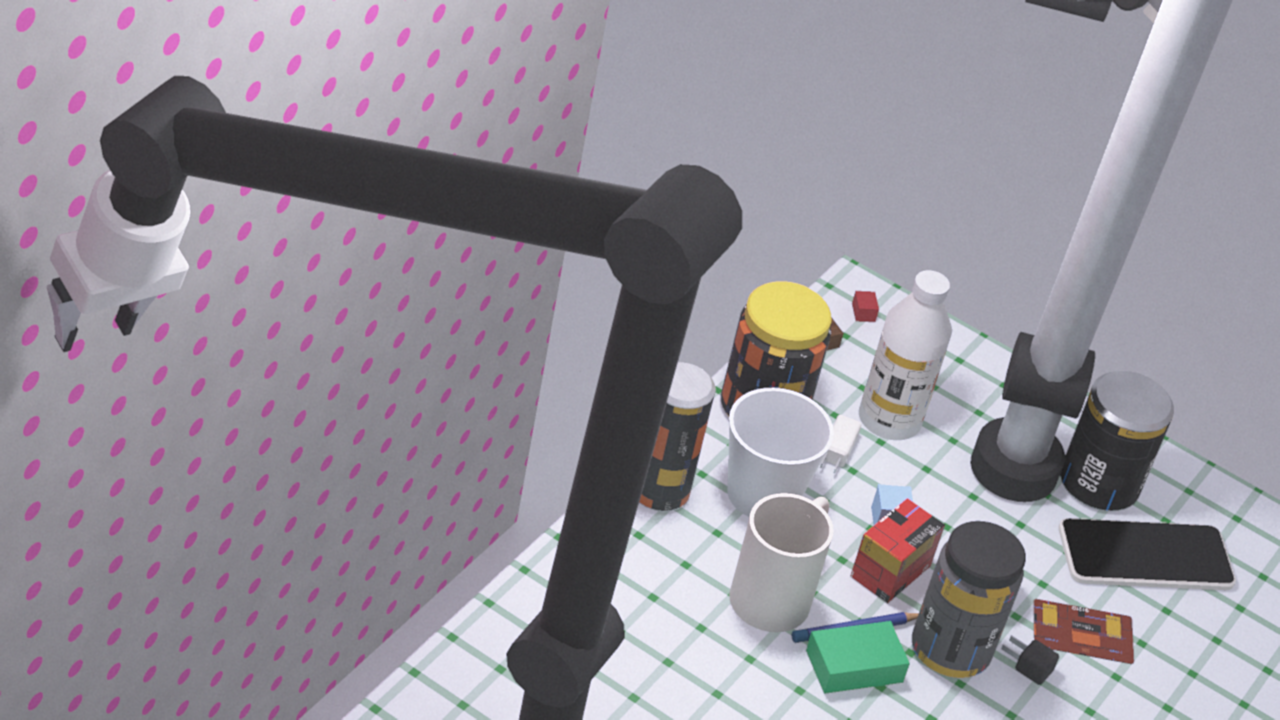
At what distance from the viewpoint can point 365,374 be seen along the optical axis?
2448 mm

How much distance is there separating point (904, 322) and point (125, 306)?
687 mm

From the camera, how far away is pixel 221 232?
2.08 m

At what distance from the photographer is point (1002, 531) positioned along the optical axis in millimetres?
2046

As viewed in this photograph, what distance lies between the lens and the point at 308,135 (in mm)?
1655

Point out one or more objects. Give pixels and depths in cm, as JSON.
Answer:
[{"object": "card", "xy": [1084, 631], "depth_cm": 215.3}, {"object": "block", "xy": [865, 306], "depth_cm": 238.6}]

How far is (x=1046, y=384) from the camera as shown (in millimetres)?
2168

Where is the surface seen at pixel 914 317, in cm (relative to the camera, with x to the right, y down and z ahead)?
(23.7, -3.7, 220.2)

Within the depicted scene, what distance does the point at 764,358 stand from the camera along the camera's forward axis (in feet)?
7.21

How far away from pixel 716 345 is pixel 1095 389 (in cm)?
110.4

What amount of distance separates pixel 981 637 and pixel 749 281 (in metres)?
1.37

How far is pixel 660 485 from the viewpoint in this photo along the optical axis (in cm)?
215.2

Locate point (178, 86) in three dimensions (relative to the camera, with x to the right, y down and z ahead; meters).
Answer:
(-0.312, -0.185, 1.725)

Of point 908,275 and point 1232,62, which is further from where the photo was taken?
point 1232,62

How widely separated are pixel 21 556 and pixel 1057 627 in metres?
0.86

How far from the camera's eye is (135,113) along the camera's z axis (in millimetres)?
1699

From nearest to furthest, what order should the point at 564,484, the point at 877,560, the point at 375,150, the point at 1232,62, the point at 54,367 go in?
the point at 375,150
the point at 54,367
the point at 877,560
the point at 564,484
the point at 1232,62

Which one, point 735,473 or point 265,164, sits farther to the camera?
point 735,473
